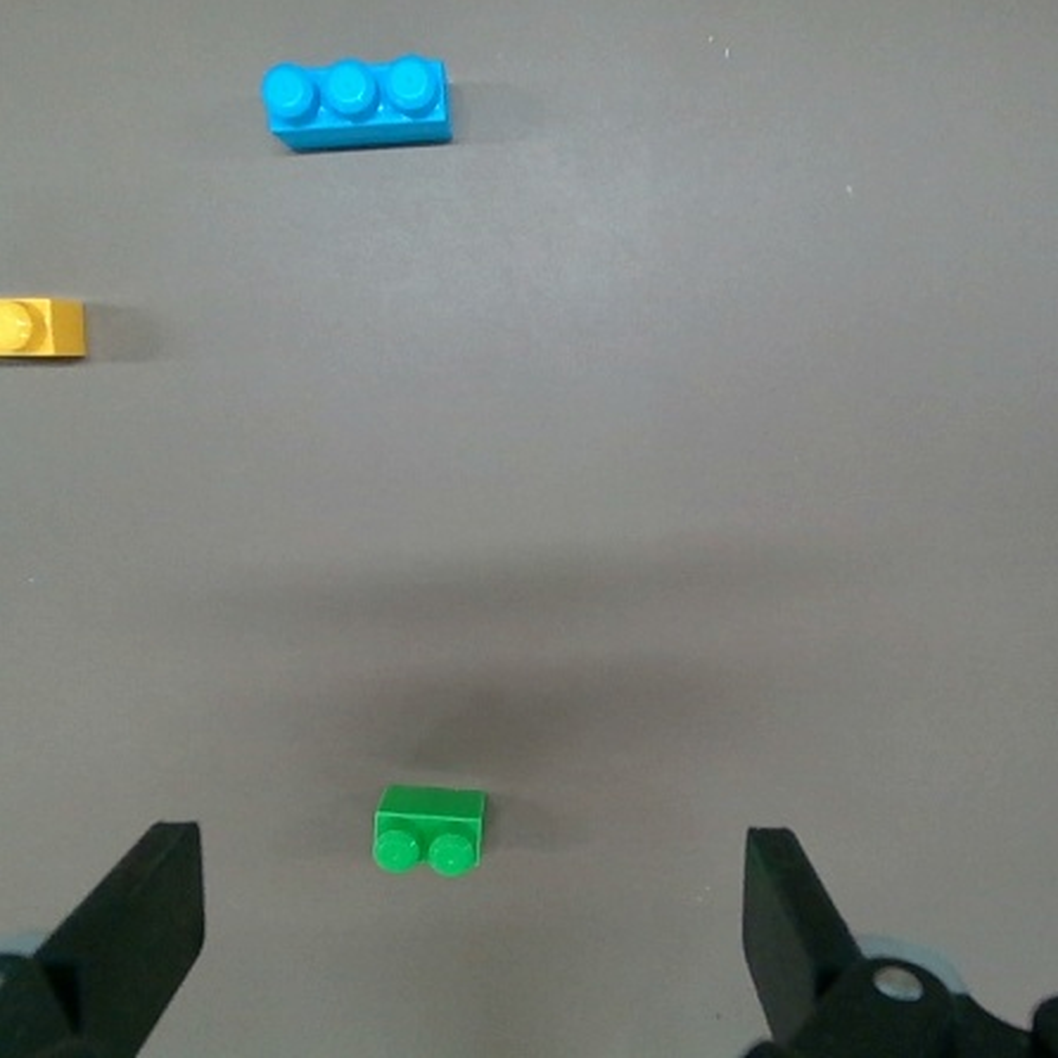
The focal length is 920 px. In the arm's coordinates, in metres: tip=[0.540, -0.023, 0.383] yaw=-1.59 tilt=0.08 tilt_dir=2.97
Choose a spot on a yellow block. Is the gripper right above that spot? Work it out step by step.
Yellow block: at (10, 330)
Where the gripper would land: (527, 496)
Error right in the image ~ -0.272 m
Error up in the image ~ 0.103 m
Image right, in the arm's axes = (cos(yaw), sin(yaw)) = (cos(-1.59), sin(-1.59)) = (-0.019, -1.000)
Image up, in the arm's axes = (-sin(yaw), cos(yaw)) = (1.000, -0.019)
Move = error right * image right + error up * image up = -0.272 * (-0.019, -1.000) + 0.103 * (1.000, -0.019) = (0.108, 0.270) m
New position = tip + move = (0.540, -0.023) + (0.108, 0.270) = (0.648, 0.247) m
Length of the move = sqrt(0.108**2 + 0.270**2) = 0.291 m
Lined up (within 0.02 m)? 0.291 >= 0.02, so no
